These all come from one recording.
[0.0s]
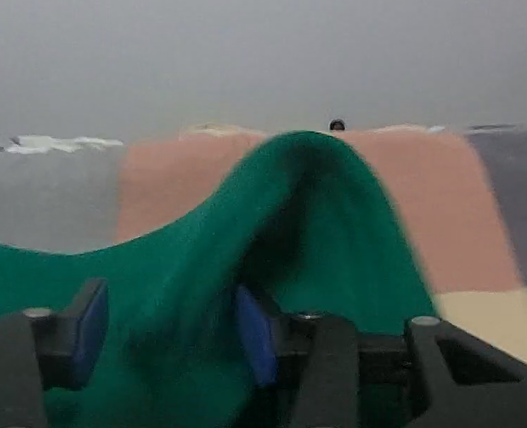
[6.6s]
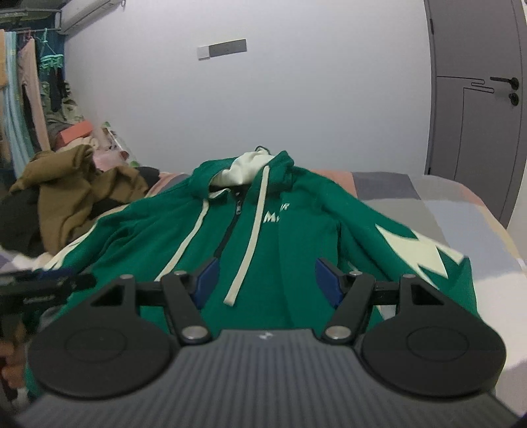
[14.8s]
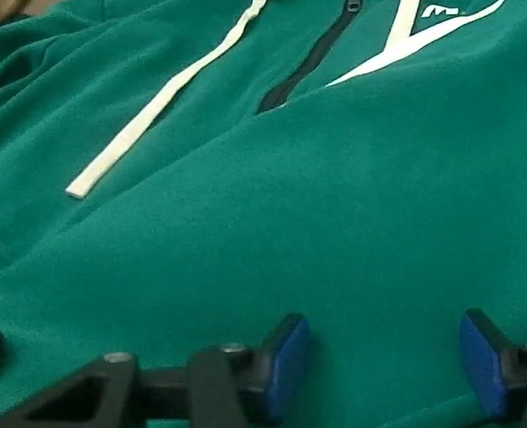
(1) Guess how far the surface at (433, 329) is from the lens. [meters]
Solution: Approx. 0.13 metres
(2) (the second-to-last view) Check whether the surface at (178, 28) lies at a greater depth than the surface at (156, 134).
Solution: No
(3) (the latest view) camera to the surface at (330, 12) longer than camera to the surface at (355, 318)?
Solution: Yes
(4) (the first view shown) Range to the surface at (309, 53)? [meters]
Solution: Approx. 1.39 metres
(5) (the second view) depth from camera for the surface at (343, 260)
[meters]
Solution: Approx. 0.36 metres
